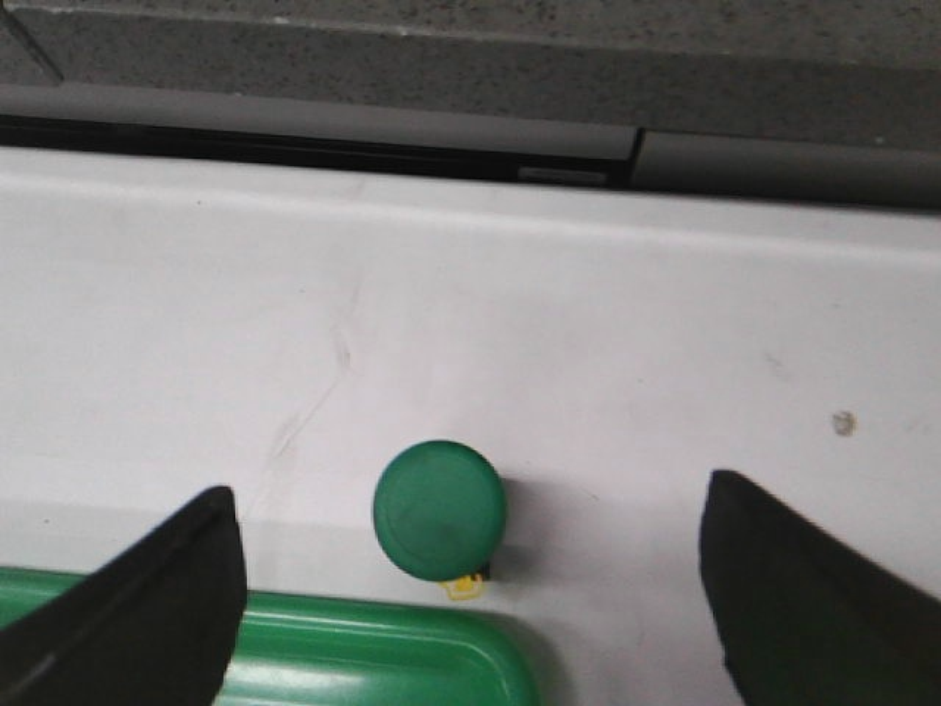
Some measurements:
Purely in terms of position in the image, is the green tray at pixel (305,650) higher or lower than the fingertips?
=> lower
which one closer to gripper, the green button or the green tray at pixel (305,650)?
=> closer: the green button
